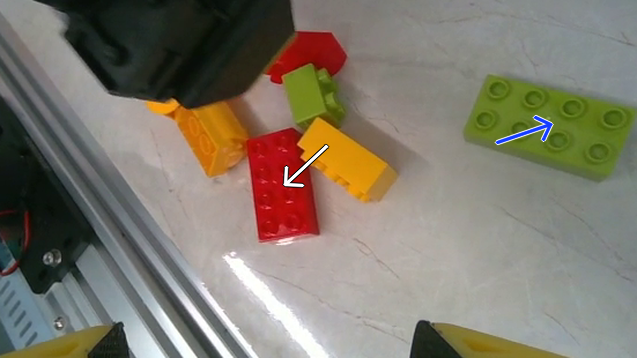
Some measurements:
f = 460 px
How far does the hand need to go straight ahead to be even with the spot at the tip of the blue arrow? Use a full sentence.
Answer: The along-axis distance from the fingertips to the spot at the tip of the blue arrow works out to 13.1cm.
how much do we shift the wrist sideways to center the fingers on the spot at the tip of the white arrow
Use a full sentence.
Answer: The side offset from the fingertips to the spot at the tip of the white arrow works out to 1.1cm to the right.
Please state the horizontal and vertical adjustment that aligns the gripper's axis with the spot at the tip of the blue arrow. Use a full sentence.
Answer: Centering the claw on the spot at the tip of the blue arrow means moving it 13.2cm to the right and 0.2cm up.
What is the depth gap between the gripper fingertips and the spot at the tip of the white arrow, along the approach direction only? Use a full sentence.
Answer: Ignoring sideways offset, the spot at the tip of the white arrow is ahead of the fingertips along the gripper's pointing direction by 16.7cm.
